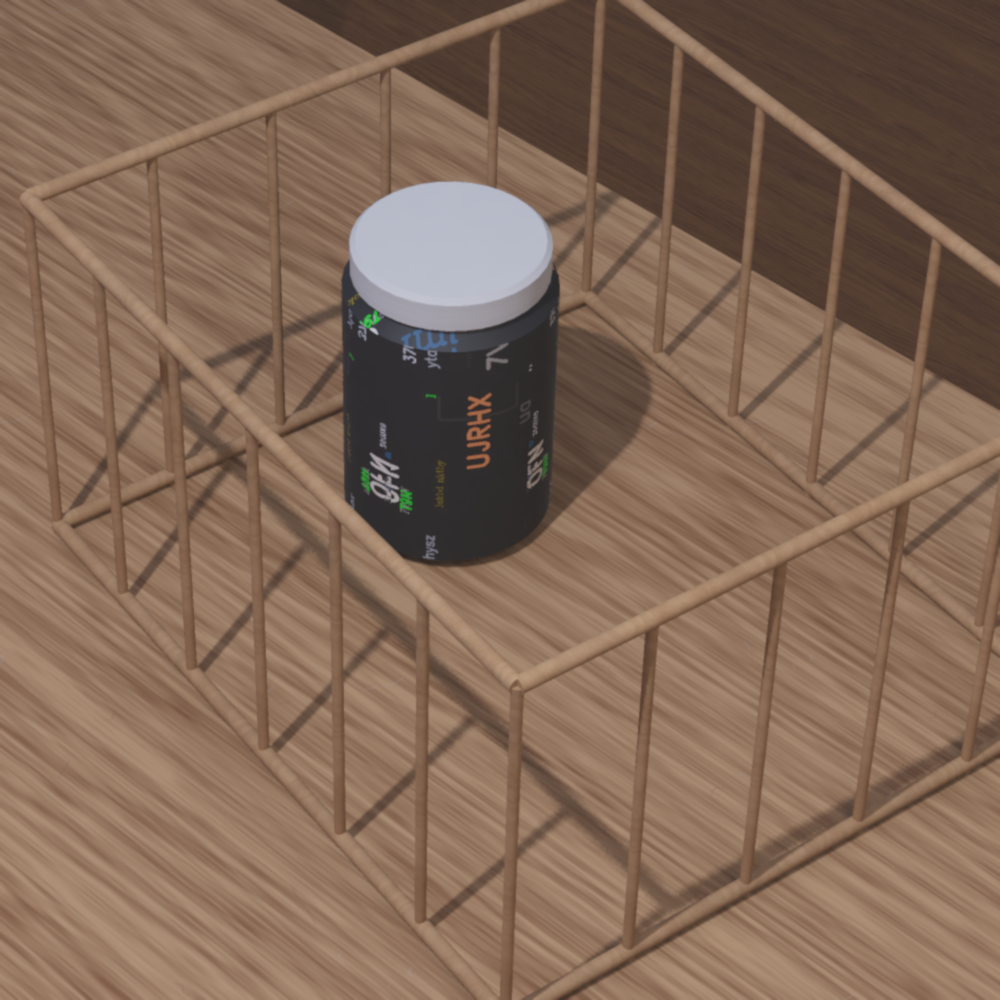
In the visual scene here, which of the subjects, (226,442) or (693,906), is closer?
(693,906)

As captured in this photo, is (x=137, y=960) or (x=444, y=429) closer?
(x=137, y=960)

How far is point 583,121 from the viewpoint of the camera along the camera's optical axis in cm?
295.2

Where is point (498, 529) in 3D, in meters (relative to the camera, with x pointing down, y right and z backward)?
(0.011, -0.001, -1.160)

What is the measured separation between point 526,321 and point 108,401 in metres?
0.149

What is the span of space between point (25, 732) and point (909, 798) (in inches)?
12.14

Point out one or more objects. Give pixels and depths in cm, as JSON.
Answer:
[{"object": "jar", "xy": [449, 369], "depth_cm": 110.3}]

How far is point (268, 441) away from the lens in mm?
982

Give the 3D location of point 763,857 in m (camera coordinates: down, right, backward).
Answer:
(0.121, 0.089, -1.066)

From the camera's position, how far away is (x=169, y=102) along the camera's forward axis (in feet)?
4.564

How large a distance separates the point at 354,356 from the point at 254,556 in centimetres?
12.2

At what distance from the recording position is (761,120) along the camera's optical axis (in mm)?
1135

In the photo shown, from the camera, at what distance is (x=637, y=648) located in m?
1.140

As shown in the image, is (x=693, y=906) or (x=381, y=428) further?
(x=381, y=428)

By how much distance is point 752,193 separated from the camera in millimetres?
1157

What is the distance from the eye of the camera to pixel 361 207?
4.384ft

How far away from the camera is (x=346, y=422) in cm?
115.6

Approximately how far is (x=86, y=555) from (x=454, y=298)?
17.9 cm
